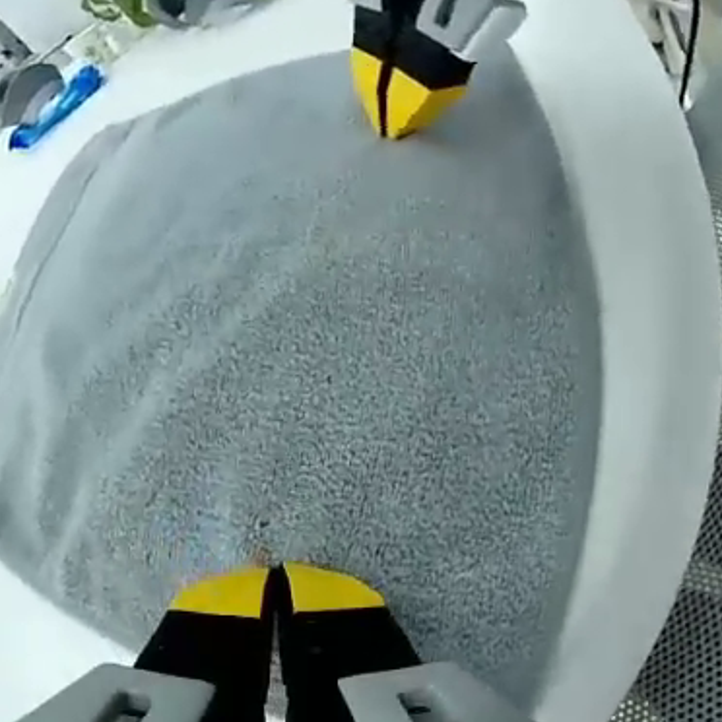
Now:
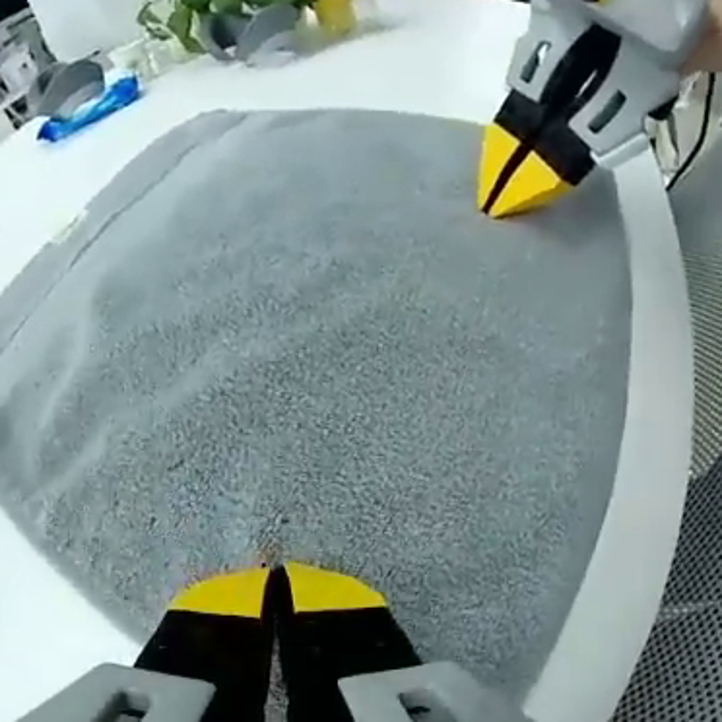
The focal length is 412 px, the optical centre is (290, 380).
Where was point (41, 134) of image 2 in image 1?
[12, 144]
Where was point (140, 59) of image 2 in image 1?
[96, 44]
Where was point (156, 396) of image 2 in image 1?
[120, 442]
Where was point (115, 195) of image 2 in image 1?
[76, 206]
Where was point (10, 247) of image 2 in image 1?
out of view
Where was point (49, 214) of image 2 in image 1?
[22, 236]
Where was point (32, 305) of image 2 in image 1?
[13, 344]
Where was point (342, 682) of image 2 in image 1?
on the gripper
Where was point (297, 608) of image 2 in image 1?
on the gripper
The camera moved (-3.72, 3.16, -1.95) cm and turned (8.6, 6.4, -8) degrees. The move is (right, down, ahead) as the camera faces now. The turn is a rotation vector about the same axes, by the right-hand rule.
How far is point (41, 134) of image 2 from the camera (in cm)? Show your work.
Same point in image 1: (12, 144)
Lens distortion: too large to triangulate
Depth by eye ≈ 46.1 cm
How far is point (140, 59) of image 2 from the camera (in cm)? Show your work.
Same point in image 1: (96, 44)
Lens distortion: too large to triangulate
Depth by eye ≈ 51.0 cm
